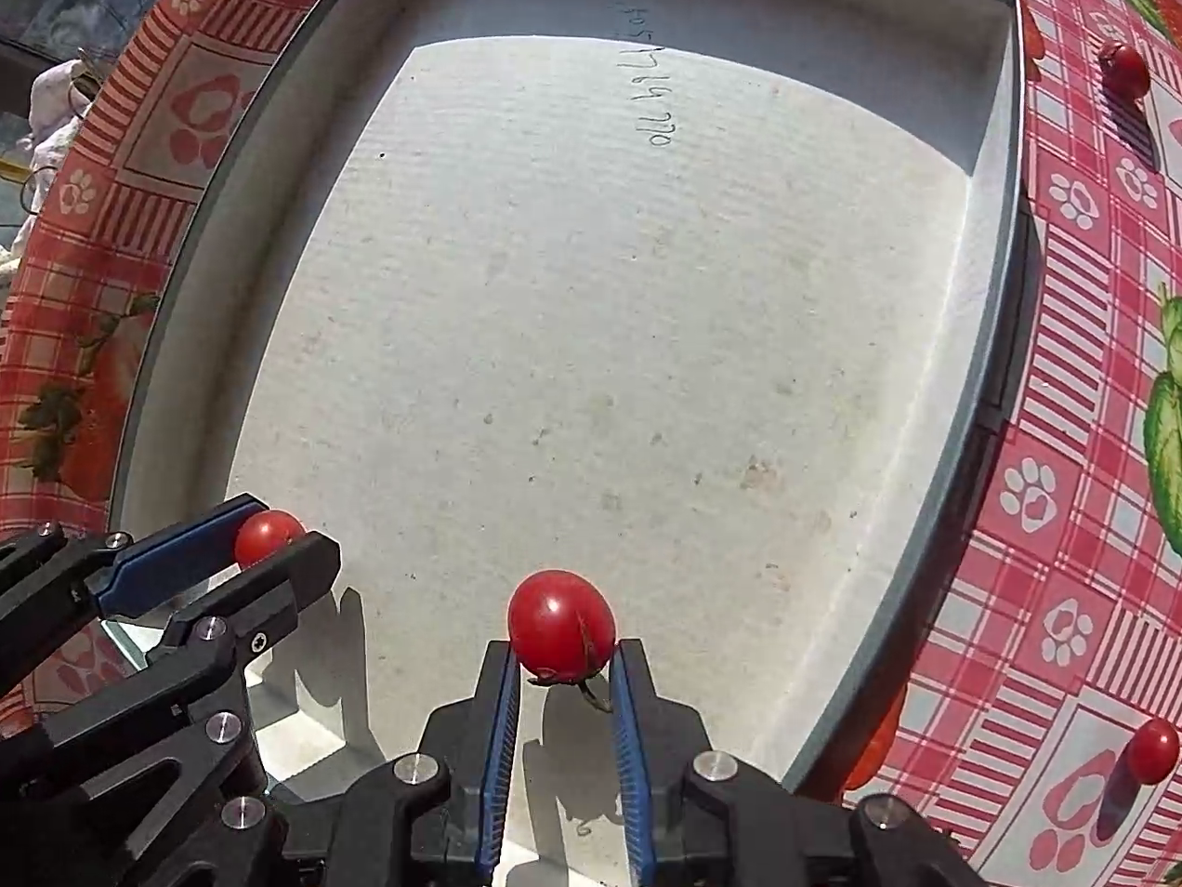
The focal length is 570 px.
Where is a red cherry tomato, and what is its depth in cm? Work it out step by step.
Location: (561, 626)
Endpoints: (561, 570), (561, 682)
Apparent size = 682 − 570 = 112 px
Physical size ≈ 2.3 cm
Depth = focal length × physical size / apparent size = 570 × 2.3 / 112 = 11.7 cm
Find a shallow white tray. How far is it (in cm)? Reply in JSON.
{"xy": [602, 244], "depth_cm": 13.2}
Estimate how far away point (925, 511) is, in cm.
8.9
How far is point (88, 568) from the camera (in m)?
0.114
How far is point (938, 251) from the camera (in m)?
0.109
